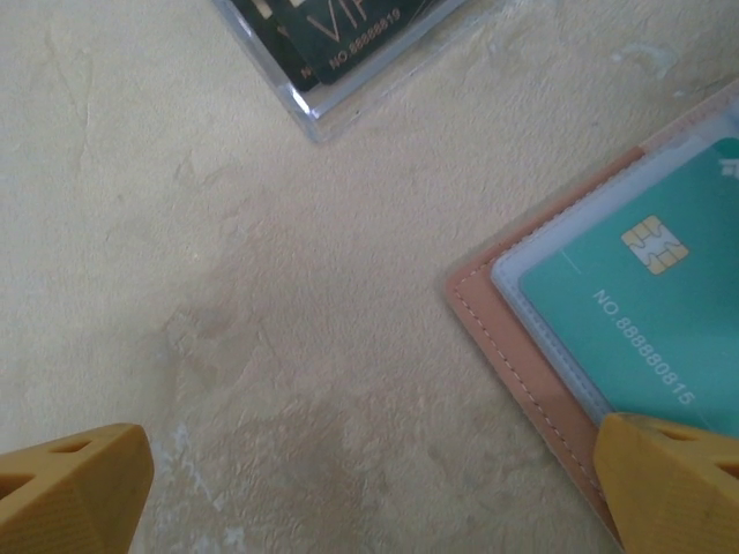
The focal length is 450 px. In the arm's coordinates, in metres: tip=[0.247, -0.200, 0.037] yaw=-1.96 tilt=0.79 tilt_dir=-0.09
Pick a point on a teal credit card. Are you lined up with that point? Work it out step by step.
Teal credit card: at (637, 294)
Going straight down, the gripper lands at: (393, 433)
Gap right in the image ≈ 0.057 m
Gap up in the image ≈ 0.030 m
Image right, in the arm's axes = (cos(yaw), sin(yaw)) = (cos(-1.96), sin(-1.96)) = (-0.379, -0.925)
Image up, in the arm's axes = (-sin(yaw), cos(yaw)) = (0.925, -0.379)
Move = gap right × image right + gap up × image up = 0.057 × (-0.379, -0.925) + 0.030 × (0.925, -0.379) = (0.006, -0.064) m
Target = tip + move = (0.247, -0.200) + (0.006, -0.064) = (0.253, -0.264) m
Length of the move = √(0.006² + (-0.064)²) = 0.064 m
Lined up (within 0.02 m)? 0.064 ≥ 0.02, so no
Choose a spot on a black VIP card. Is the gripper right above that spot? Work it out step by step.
Black VIP card: at (252, 16)
Going straight down, the gripper lands at: (393, 433)
Gap right in the image ≈ -0.030 m
Gap up in the image ≈ 0.107 m
Image right, in the arm's axes = (cos(yaw), sin(yaw)) = (cos(-1.96), sin(-1.96)) = (-0.379, -0.925)
Image up, in the arm's axes = (-sin(yaw), cos(yaw)) = (0.925, -0.379)
Move = gap right × image right + gap up × image up = -0.030 × (-0.379, -0.925) + 0.107 × (0.925, -0.379) = (0.110, -0.013) m
Target = tip + move = (0.247, -0.200) + (0.110, -0.013) = (0.357, -0.213) m
Length of the move = √(0.110² + (-0.013)²) = 0.111 m
Lined up (within 0.02 m)? 0.111 ≥ 0.02, so no
